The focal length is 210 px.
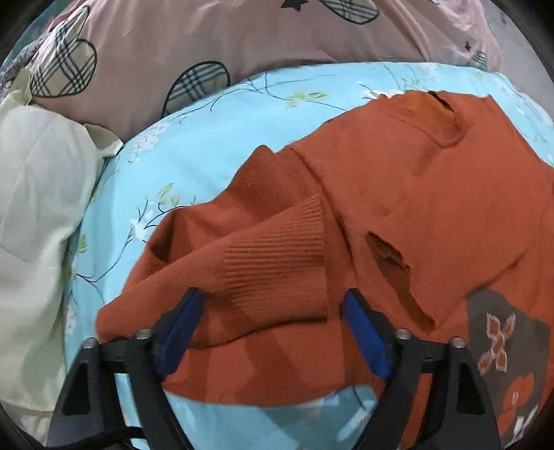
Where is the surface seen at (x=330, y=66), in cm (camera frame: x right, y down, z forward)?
(10.1, -29.4, 28.1)

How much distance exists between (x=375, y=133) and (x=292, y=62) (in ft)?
0.742

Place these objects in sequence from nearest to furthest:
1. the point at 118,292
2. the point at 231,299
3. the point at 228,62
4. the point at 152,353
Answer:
1. the point at 152,353
2. the point at 231,299
3. the point at 118,292
4. the point at 228,62

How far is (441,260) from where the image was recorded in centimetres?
11.8

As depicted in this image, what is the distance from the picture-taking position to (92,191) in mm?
261

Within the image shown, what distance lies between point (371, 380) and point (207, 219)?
0.558 feet

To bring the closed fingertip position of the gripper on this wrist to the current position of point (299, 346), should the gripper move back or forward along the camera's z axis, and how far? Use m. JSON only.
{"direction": "back", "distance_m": 0.020}

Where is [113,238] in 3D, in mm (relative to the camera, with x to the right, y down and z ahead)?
(-187, 6, 200)

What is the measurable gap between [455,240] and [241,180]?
179mm

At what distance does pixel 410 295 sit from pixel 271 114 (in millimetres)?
246

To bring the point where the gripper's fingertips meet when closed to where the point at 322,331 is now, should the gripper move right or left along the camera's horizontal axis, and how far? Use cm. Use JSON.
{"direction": "right", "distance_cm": 2.9}

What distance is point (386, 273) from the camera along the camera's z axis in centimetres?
12.2

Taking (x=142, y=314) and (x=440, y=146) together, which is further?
(x=440, y=146)

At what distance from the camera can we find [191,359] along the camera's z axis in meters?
0.121

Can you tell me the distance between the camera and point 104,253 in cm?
19.2

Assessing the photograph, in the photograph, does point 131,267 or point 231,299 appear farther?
point 131,267

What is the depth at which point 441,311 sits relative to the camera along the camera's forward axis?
0.331ft

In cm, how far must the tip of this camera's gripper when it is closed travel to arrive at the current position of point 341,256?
4.8

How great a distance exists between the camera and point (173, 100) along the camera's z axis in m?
0.291

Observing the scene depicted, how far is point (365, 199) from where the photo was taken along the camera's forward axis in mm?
150

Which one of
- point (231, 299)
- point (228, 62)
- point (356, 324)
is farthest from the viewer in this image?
point (228, 62)

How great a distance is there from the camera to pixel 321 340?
0.110 metres

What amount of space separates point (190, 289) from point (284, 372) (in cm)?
7.2

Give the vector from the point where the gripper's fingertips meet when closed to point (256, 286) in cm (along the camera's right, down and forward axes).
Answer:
(-0.9, -0.5, -1.4)

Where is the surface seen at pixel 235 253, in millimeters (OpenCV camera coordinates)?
(-21, 12, 119)

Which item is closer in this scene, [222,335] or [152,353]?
[152,353]

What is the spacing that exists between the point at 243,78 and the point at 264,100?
98 millimetres
